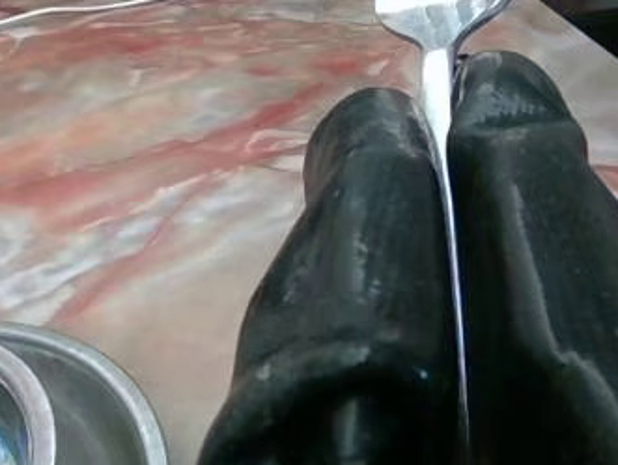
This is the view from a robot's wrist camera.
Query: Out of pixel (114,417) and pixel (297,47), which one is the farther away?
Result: pixel (297,47)
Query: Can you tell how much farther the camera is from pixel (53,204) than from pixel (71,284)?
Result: 6.4 cm
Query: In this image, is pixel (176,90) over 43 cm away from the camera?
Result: yes
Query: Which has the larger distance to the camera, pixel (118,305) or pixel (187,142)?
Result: pixel (187,142)
